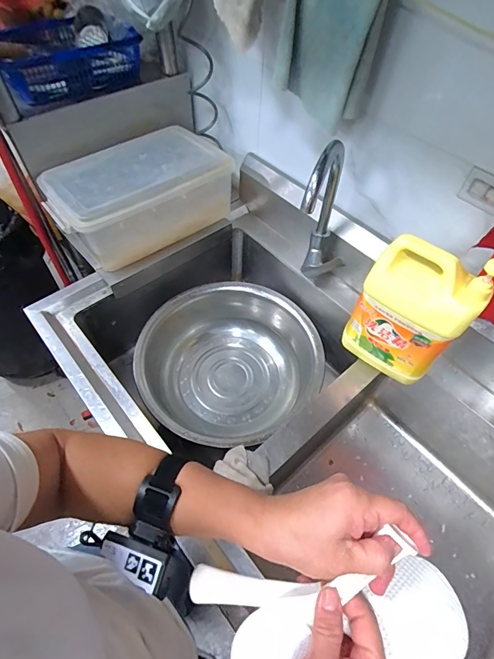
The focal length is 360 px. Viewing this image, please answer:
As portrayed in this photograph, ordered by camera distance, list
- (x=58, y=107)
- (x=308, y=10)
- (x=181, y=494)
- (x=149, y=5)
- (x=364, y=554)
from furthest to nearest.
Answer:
1. (x=58, y=107)
2. (x=149, y=5)
3. (x=308, y=10)
4. (x=181, y=494)
5. (x=364, y=554)

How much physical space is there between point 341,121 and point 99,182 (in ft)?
1.863

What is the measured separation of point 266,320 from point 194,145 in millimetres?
515

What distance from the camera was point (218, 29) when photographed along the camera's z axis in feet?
2.857

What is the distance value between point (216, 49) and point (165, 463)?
1029 mm

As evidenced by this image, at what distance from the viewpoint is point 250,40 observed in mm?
710

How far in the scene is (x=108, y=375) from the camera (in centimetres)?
77.1

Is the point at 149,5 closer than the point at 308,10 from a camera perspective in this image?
No

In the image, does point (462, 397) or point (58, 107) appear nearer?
point (462, 397)

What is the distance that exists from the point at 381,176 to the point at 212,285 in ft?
1.715

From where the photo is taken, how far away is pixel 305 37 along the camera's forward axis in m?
0.638

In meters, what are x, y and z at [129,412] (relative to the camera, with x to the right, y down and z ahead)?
(-0.235, 0.167, 0.730)

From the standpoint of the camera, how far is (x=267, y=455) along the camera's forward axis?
2.209ft

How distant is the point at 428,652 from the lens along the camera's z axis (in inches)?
10.79

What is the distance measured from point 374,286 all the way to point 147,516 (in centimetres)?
53.3

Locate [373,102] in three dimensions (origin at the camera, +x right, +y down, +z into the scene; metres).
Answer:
(0.236, -0.426, 0.680)

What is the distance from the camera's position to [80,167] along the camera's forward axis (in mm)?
932

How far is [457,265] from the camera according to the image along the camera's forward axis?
584 millimetres

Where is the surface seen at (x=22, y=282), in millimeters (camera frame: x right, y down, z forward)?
(-722, -153, 1169)

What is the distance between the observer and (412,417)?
0.910 m

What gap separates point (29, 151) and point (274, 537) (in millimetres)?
1026

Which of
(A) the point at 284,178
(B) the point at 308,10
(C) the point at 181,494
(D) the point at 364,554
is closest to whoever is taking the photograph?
(D) the point at 364,554

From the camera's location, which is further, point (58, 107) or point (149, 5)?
point (58, 107)
